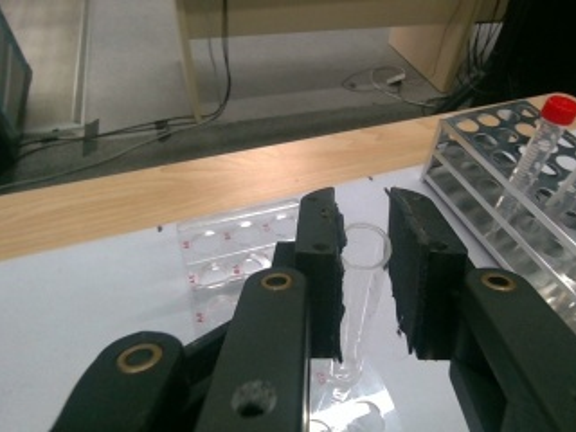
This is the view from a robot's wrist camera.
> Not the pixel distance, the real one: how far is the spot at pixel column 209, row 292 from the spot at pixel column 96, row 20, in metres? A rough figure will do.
2.57
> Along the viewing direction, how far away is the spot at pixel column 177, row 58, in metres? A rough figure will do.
2.00
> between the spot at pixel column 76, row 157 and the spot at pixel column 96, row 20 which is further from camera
spot at pixel column 96, row 20
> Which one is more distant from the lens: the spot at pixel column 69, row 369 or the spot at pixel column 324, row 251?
spot at pixel column 69, row 369
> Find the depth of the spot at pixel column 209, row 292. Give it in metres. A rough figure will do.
0.21
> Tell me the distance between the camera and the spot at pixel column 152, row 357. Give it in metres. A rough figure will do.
0.06
